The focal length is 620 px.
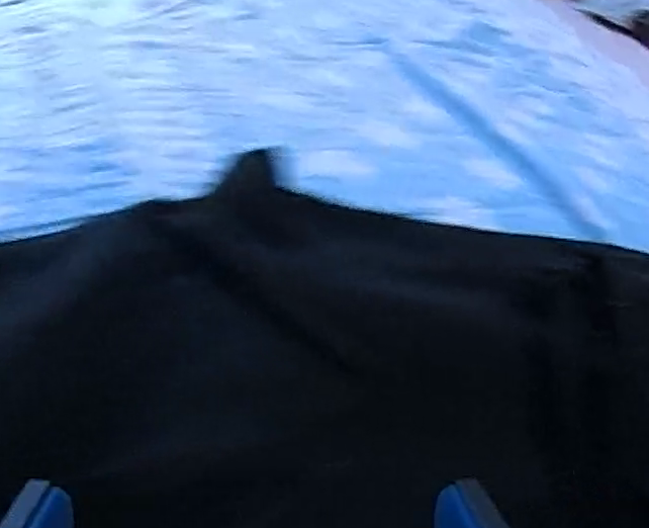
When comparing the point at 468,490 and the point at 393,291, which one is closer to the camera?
the point at 468,490

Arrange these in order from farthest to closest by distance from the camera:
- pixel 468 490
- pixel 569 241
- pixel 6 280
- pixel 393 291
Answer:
1. pixel 569 241
2. pixel 393 291
3. pixel 6 280
4. pixel 468 490

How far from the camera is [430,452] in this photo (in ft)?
0.500

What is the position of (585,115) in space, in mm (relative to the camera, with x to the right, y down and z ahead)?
(217, -125, 472)

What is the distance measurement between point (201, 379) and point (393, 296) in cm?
6.8

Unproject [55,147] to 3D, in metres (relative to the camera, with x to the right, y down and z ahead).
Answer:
(-0.110, -0.051, 0.238)

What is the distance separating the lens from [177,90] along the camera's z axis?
12.11 inches

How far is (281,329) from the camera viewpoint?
6.38 inches

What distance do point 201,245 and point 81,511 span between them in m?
0.085

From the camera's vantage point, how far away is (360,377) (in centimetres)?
16.0

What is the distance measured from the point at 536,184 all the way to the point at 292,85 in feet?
0.483

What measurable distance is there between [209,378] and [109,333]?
27 mm

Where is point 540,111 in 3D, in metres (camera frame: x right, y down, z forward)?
(0.161, -0.114, 0.432)

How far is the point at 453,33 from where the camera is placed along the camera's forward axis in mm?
521

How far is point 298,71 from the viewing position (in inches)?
14.47

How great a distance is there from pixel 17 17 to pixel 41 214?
0.752 ft

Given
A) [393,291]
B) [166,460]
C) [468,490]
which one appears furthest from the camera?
[393,291]

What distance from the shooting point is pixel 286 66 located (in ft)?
1.220

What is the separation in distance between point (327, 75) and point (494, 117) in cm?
11.0

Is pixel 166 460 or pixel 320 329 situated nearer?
pixel 166 460

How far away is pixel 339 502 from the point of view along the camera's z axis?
13.3 centimetres

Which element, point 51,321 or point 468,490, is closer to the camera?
point 468,490

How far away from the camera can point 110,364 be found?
0.445 ft
